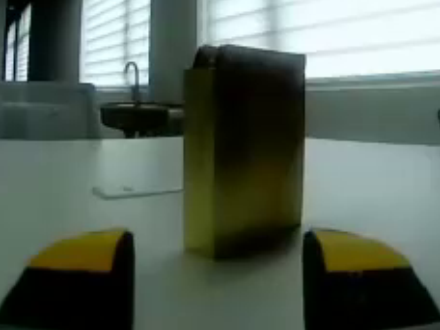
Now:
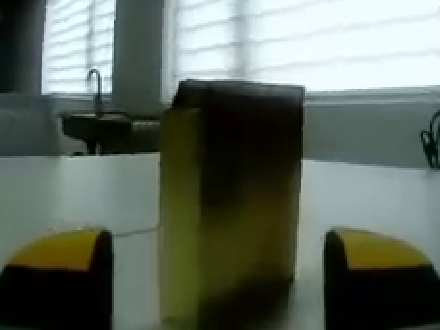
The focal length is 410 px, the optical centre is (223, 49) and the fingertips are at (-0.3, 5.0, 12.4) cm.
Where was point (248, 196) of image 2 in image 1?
[257, 145]
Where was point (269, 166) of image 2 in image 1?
[276, 123]
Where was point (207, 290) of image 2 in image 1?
[221, 227]
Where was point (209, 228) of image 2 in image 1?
[223, 174]
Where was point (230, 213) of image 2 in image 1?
[241, 161]
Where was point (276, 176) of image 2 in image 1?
[284, 132]
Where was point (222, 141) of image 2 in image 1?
[233, 99]
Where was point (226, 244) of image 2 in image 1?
[238, 190]
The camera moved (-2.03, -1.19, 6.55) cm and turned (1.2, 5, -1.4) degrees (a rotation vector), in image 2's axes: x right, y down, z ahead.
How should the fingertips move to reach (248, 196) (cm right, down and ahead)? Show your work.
Same point in image 1: (257, 145)
Lens distortion: too large to triangulate
Depth: about 26.4 cm
Right of the camera: about 1.7 cm
Down from the camera: about 9.9 cm
From the fingertips = (right, down, depth) - fingertips = (1.7, 9.9, 26.4) - (-0.3, 5.0, 12.4) = (2.0, 4.9, 14.0) cm
Is that point where the fingertips would close? no
